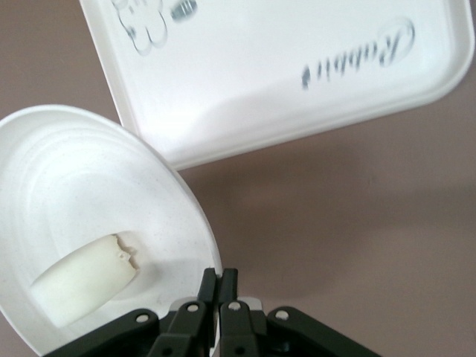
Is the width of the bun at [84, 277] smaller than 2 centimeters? no
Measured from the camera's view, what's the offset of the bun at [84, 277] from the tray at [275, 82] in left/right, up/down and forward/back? left by 12.2 centimeters, down by 14.2 centimeters, back by 8.4 centimeters
